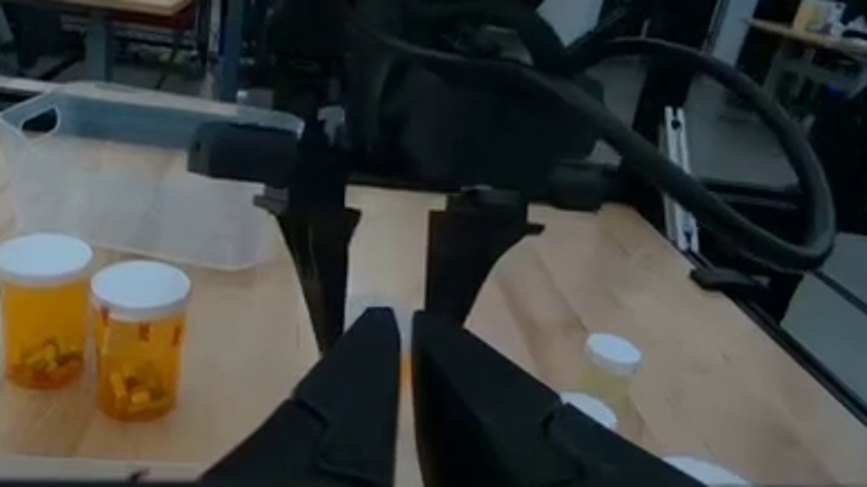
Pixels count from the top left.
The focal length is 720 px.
Q: After going 0.4 meters forward, am I still short of the large white cap located at column 614, row 352? Return a boolean.
A: false
Q: how far left-right is the large white cap located at column 614, row 352 relative to the hand
Round it.
A: right: 0.12 meters
